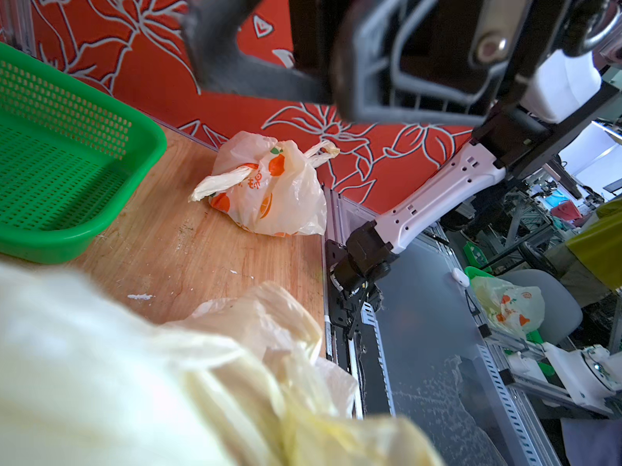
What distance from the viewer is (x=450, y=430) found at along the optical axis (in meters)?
0.489

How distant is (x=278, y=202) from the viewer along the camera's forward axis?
17.49 inches

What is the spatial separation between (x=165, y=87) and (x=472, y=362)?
0.936 meters

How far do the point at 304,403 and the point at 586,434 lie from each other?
1106 millimetres

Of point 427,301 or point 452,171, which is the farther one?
point 427,301

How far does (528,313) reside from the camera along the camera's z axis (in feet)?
3.292

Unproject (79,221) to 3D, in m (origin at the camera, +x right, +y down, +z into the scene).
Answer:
(-0.323, -0.015, 0.343)

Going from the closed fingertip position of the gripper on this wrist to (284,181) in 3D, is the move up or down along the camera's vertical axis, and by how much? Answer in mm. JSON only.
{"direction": "up", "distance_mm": 129}

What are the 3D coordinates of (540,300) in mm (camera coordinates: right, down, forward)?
(839, 231, 1028)

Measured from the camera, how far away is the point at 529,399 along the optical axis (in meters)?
0.677

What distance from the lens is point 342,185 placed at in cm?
77.9

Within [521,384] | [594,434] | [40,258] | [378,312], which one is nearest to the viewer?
[40,258]

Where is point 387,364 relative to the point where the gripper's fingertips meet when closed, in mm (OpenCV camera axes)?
(146, 178, 404)

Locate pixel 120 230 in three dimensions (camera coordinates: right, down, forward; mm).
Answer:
(-286, -4, 373)

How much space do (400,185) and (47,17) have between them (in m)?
0.900

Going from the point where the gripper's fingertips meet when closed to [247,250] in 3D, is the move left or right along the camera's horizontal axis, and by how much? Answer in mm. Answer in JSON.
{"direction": "left", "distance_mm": 114}

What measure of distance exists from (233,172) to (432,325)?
1.826 ft

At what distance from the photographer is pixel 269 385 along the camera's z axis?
126 millimetres

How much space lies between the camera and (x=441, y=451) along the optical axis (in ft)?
1.477

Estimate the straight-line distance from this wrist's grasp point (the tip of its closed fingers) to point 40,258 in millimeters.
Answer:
358

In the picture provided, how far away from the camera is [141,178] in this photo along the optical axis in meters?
0.330

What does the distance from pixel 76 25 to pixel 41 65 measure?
255 millimetres

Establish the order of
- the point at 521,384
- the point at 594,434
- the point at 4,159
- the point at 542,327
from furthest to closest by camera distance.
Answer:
the point at 542,327 > the point at 594,434 > the point at 521,384 > the point at 4,159

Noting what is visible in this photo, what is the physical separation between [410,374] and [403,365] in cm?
1.8

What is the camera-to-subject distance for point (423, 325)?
2.058 ft

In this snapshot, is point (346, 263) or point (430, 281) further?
point (430, 281)

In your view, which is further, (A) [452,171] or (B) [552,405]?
(B) [552,405]
